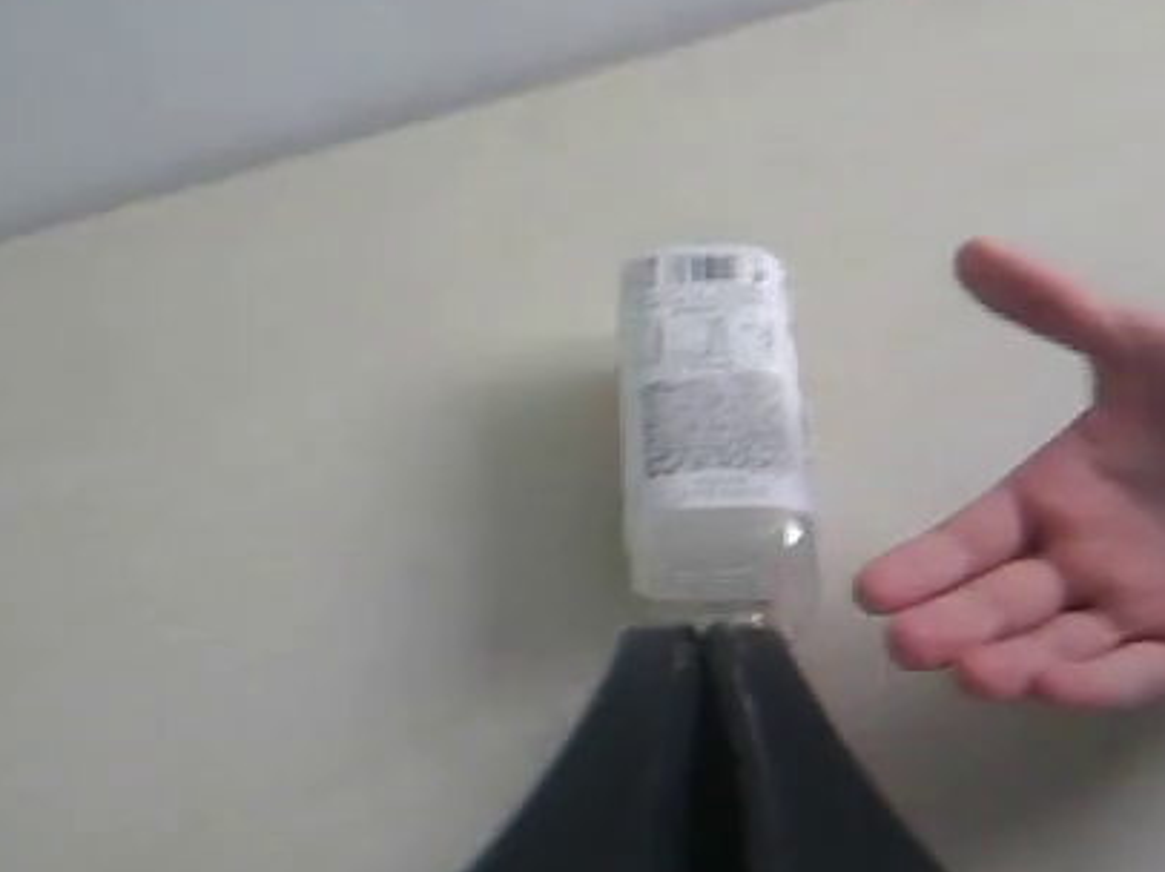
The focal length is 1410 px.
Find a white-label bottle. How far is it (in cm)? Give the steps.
Pixel: (715, 420)
Edge pixels: (624, 443), (805, 434)
Span in pixels = sqrt((805 - 624)^2 + (443 - 434)^2) = 181 px
Physical span ≈ 5.8 cm
Distance from the camera = focal length * physical span / span in pixels = 1410 * 5.8 / 181 = 45.2 cm
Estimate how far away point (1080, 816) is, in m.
0.434
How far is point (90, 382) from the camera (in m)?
0.526
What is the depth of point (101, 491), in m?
0.496
